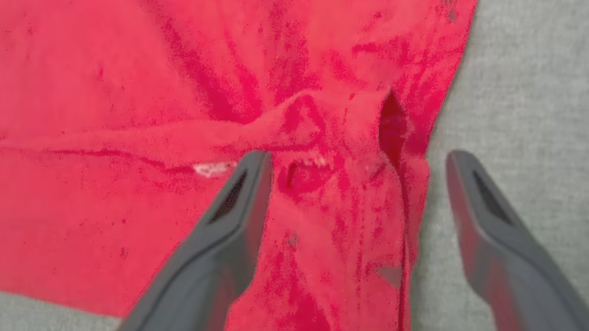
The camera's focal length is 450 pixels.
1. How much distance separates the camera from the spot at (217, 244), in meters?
0.08 metres, roughly.
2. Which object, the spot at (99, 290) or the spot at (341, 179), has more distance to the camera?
It would be the spot at (99, 290).
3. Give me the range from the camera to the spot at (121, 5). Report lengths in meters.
Approximately 0.23 metres.
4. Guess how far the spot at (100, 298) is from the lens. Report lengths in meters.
That's 0.19 metres.
